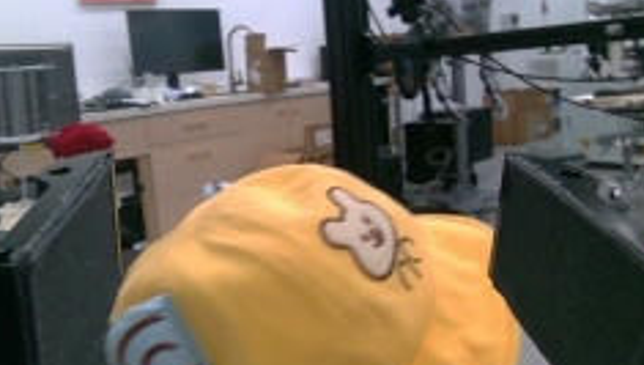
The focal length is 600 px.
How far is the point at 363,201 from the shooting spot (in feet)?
0.91

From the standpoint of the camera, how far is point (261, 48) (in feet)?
10.84

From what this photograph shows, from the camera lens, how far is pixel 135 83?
309.7 cm

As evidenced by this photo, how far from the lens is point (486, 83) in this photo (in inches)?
154.79

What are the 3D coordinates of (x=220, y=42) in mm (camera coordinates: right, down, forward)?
(-618, -846, 3538)

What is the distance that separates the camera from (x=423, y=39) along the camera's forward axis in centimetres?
128.7

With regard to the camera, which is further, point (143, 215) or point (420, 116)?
point (420, 116)

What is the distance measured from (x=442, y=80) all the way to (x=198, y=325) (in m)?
3.60

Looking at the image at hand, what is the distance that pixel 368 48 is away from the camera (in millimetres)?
1401

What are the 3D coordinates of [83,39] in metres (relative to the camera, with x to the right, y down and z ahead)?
(-1.320, -0.789, 3.140)

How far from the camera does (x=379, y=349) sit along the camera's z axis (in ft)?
0.80

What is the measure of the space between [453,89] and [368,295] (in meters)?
3.59

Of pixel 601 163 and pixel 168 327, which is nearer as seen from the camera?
pixel 168 327

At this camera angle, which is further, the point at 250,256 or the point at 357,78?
the point at 357,78

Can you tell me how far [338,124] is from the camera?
56.86 inches

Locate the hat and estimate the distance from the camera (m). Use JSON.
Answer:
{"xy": [313, 341], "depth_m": 0.238}

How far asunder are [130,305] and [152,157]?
107.03 inches

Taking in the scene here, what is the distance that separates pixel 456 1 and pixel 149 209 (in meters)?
2.06
